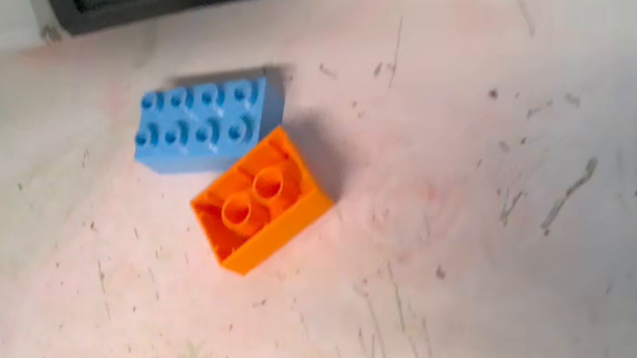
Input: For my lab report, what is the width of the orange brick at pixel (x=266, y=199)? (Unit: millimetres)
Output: 49 millimeters
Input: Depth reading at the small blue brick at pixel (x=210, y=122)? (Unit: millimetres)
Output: 240 millimeters
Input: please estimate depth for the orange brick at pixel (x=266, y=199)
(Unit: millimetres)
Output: 224 millimeters
